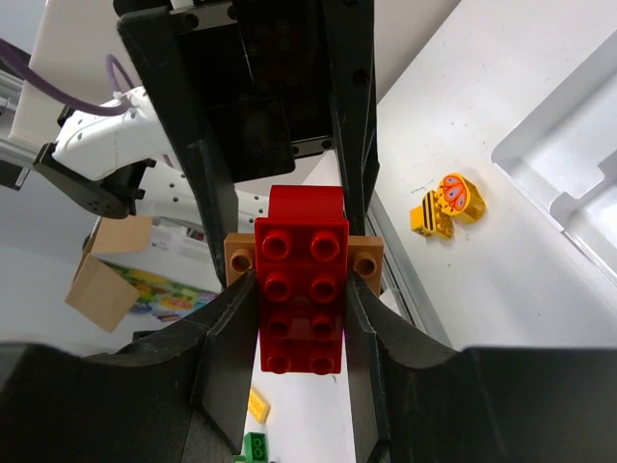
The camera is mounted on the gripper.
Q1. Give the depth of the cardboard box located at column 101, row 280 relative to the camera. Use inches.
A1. approximately 27.3 in

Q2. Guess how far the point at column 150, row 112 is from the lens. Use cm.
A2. approximately 32.9 cm

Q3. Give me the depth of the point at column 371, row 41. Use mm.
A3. approximately 161 mm

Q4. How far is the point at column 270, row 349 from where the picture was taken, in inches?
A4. approximately 5.7 in

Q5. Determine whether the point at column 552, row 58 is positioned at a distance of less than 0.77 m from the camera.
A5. yes

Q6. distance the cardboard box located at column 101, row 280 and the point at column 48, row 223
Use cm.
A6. approximately 207.3 cm

